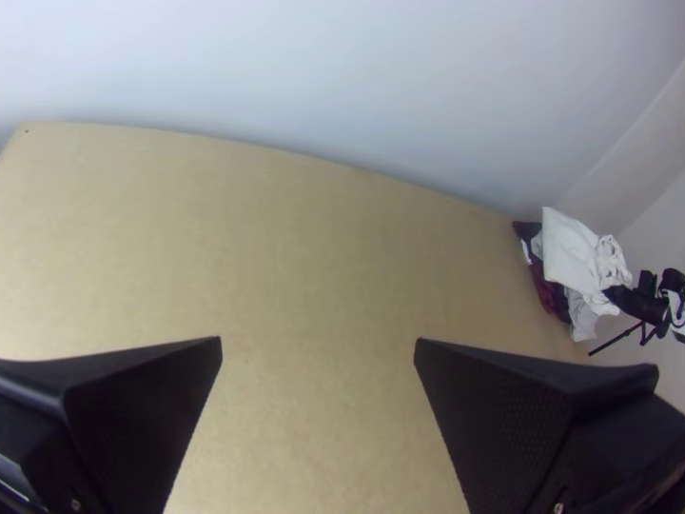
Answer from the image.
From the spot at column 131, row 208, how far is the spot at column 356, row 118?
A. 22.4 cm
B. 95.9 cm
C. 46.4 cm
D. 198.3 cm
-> C
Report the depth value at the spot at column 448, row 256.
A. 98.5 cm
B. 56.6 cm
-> B
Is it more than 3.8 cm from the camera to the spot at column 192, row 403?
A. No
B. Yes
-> B
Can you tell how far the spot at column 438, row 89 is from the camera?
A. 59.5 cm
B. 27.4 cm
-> A
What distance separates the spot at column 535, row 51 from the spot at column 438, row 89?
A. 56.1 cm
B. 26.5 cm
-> B
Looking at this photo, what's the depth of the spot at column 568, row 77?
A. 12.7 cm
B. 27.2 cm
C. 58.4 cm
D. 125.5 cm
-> C
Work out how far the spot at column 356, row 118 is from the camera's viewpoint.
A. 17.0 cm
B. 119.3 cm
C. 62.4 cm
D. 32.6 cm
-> C
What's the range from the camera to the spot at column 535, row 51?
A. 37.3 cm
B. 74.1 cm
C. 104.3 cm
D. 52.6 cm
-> D
